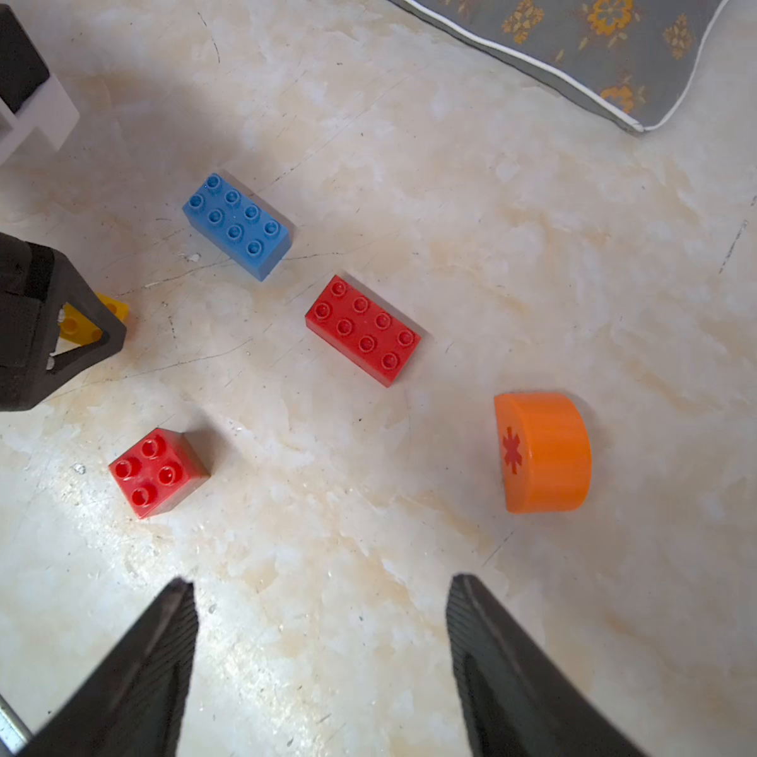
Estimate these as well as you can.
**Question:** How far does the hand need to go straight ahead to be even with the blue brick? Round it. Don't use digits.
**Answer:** twenty-two centimetres

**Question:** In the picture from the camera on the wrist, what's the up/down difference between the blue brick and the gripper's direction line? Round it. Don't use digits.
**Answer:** four centimetres up

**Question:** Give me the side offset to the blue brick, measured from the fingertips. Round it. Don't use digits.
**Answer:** five centimetres to the left

